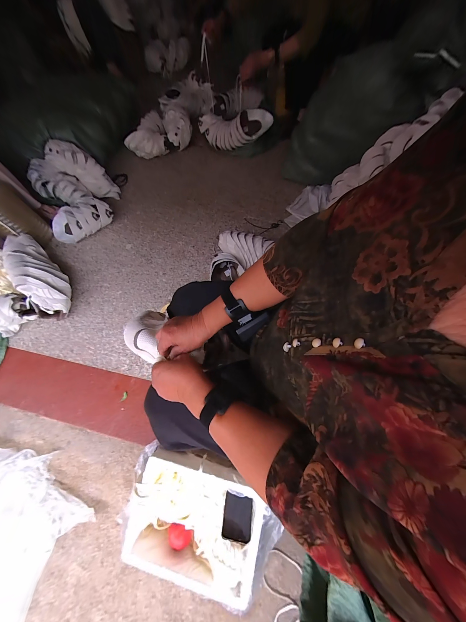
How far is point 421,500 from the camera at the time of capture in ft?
0.399

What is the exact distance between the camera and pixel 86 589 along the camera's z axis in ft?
2.174

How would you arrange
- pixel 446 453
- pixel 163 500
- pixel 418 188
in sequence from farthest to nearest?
pixel 163 500 > pixel 418 188 > pixel 446 453

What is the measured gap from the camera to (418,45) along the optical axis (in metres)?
0.631

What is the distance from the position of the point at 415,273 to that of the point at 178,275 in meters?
0.975

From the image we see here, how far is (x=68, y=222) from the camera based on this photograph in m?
1.128

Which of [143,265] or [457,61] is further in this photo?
[143,265]

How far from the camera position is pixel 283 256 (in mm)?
323

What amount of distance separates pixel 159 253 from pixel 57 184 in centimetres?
77.1

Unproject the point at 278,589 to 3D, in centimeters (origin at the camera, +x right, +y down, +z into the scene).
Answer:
(13.6, 82.2, 62.6)

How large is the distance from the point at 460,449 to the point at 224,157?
1506mm

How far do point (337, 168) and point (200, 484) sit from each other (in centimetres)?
135.4

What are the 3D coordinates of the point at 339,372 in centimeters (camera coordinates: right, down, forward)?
(9.6, 5.6, 19.2)

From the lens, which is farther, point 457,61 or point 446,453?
point 457,61

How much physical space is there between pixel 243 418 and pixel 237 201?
1146 millimetres

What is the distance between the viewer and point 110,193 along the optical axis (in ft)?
4.126

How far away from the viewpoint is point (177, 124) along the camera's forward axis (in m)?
1.307

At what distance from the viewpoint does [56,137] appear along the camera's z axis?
49.14 inches

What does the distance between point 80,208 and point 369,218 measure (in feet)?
4.506

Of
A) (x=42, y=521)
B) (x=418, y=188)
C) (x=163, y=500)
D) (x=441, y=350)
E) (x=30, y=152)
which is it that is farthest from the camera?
(x=30, y=152)

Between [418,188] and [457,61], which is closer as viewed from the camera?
[418,188]

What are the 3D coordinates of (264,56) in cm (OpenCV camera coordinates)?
(11.9, -95.0, 79.2)

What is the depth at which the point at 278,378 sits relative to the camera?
335mm
